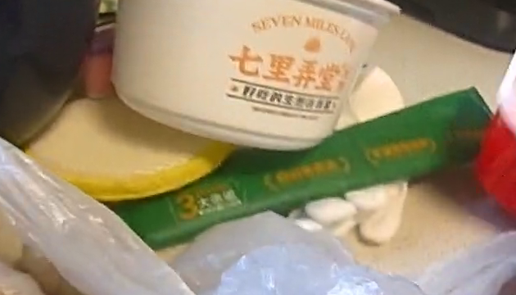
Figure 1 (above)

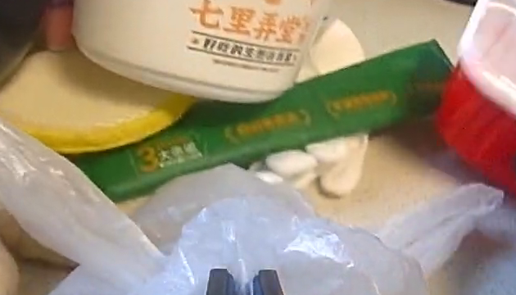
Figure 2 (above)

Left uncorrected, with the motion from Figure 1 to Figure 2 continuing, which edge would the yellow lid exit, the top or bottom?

top

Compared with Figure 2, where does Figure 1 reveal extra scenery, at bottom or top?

top

